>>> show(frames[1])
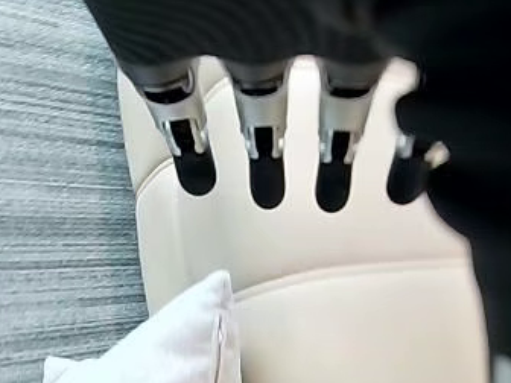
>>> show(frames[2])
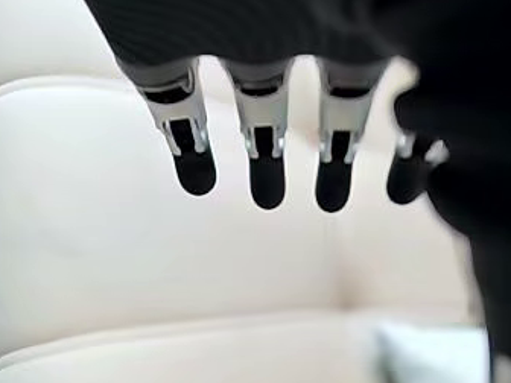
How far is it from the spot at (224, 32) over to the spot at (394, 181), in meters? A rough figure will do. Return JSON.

{"answer_m": 0.09}

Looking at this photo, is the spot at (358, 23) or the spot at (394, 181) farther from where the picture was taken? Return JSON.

{"answer": "spot at (394, 181)"}

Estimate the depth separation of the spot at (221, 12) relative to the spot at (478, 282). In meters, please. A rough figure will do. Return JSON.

{"answer_m": 0.02}

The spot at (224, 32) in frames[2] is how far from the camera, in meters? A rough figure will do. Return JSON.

{"answer_m": 0.08}

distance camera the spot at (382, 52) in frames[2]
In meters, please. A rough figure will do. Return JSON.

{"answer_m": 0.08}

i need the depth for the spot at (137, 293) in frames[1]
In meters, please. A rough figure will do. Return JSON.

{"answer_m": 0.66}

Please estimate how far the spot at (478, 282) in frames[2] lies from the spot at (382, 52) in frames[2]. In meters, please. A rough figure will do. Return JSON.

{"answer_m": 0.04}

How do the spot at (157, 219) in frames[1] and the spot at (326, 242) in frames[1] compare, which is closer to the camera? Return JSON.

{"answer": "spot at (326, 242) in frames[1]"}

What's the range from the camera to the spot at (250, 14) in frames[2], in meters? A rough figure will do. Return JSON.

{"answer_m": 0.08}

